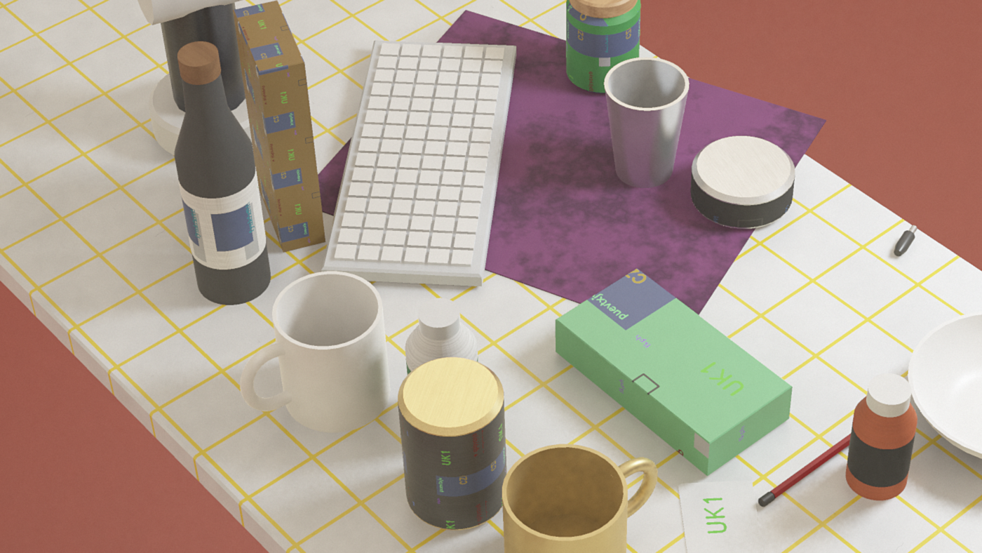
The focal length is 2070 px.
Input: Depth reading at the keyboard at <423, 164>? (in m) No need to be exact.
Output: Roughly 1.7 meters.
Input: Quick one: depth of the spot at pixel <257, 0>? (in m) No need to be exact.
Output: It's roughly 2.0 meters from the lens.
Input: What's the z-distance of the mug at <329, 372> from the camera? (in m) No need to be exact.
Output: Roughly 1.5 meters from the viewpoint.
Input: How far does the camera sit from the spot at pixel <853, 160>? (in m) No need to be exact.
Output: 3.1 meters, roughly.
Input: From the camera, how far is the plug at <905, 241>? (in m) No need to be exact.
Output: 1.7 meters, roughly.
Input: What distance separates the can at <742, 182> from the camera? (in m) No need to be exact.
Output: Roughly 1.7 meters from the viewpoint.
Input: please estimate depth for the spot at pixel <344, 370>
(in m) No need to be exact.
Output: Depth: 1.5 meters.
